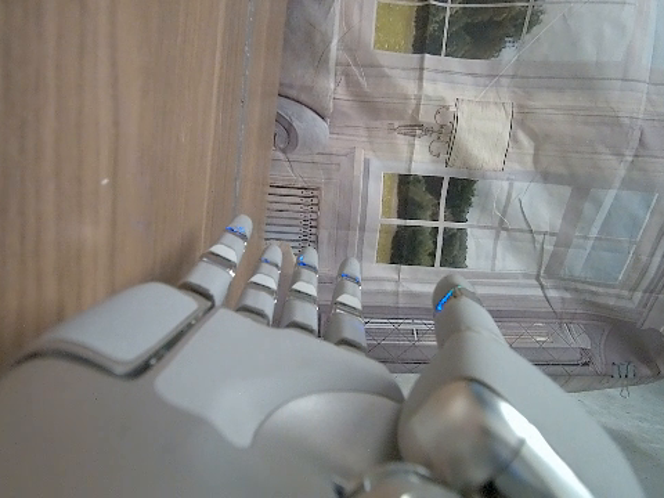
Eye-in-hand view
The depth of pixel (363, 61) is 22.1 inches.
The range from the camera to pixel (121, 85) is 4.3 inches.
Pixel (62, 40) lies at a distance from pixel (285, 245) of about 20.1 inches.
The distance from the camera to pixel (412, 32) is 22.0 inches.
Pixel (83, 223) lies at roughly 3.8 inches from the camera.
